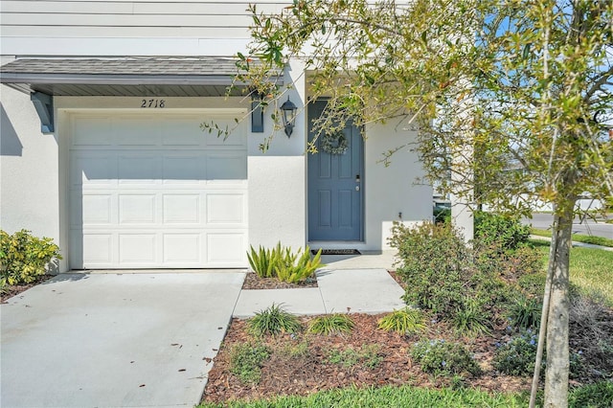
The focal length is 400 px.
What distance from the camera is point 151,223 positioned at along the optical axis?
6.34 meters

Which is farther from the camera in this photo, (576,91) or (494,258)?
(494,258)

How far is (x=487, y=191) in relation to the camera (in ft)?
6.67

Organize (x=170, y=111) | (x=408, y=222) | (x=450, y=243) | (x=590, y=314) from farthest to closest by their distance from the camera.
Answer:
(x=408, y=222)
(x=170, y=111)
(x=450, y=243)
(x=590, y=314)

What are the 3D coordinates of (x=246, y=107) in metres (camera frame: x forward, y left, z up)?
(6.12, 0.92, 1.48)

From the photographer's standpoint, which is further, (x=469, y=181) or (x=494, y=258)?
(x=494, y=258)

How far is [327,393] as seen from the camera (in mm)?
2646

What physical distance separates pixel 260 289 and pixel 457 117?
3734 mm

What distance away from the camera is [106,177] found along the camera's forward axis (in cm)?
629

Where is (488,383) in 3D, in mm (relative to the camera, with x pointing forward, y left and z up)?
(2842, -1301, -1281)

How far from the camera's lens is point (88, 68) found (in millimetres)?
5402

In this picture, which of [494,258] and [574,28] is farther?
[494,258]

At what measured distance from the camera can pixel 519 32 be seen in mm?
1836

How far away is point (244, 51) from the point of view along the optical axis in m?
6.01

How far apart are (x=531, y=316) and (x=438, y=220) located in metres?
4.65

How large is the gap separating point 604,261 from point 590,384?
5410 millimetres

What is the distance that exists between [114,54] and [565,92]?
624 centimetres

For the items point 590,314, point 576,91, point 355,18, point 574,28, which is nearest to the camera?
point 576,91

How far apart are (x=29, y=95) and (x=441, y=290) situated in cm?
620

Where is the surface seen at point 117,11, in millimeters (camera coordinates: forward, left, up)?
(6004, 2850, 2894)

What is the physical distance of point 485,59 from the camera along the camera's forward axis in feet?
5.65

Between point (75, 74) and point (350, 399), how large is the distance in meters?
5.12

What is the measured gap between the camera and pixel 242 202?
6348mm
